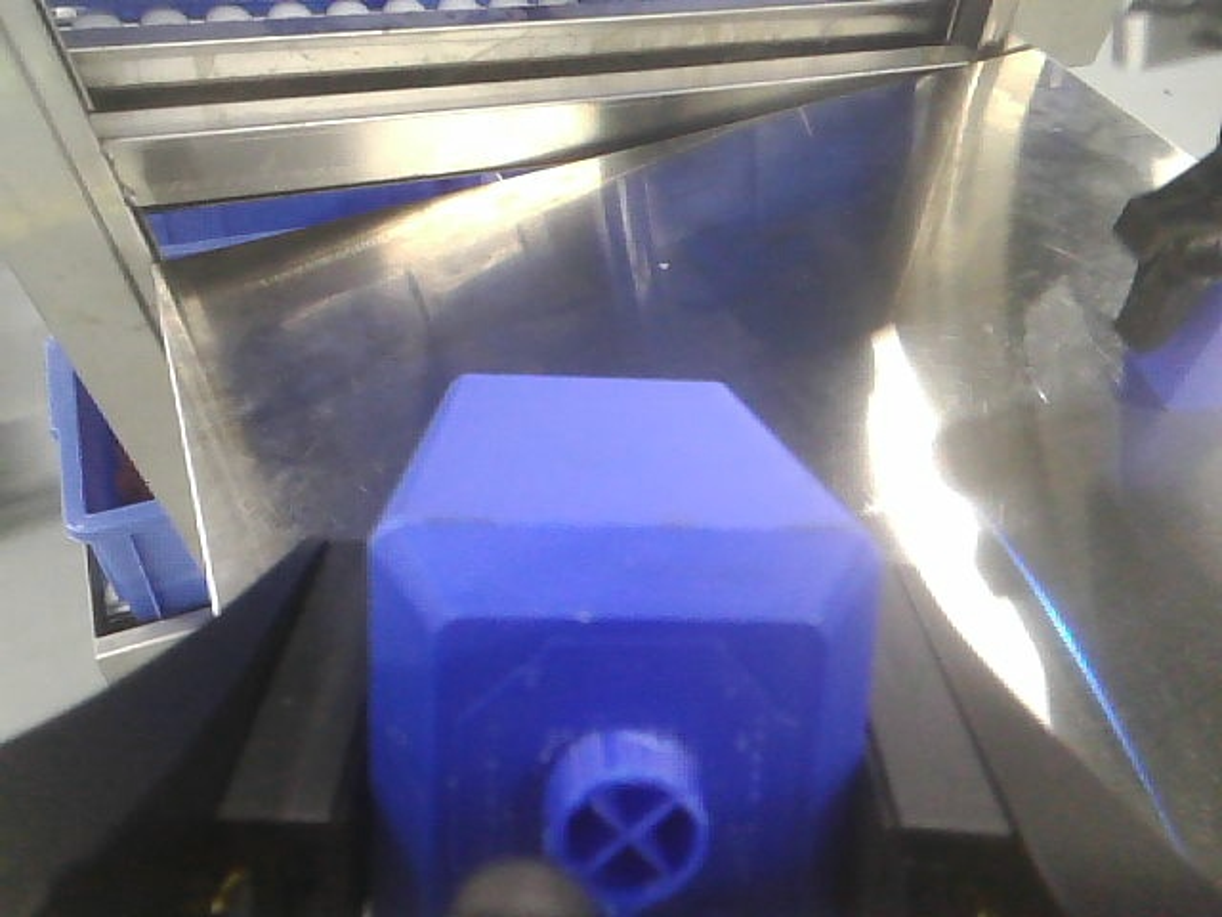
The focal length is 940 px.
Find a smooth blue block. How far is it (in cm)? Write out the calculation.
Location: (625, 597)
Endpoints: (371, 646), (871, 646)
Apparent size = 871 - 371 = 500 px
True size ≈ 4.1 cm
Distance = focal length · true size / apparent size = 940 · 4.1 / 500 = 7.7 cm
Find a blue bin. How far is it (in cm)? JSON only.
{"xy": [111, 514], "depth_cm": 75.8}
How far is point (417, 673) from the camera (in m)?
0.074
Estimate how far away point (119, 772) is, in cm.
6.5
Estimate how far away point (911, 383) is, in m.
0.450
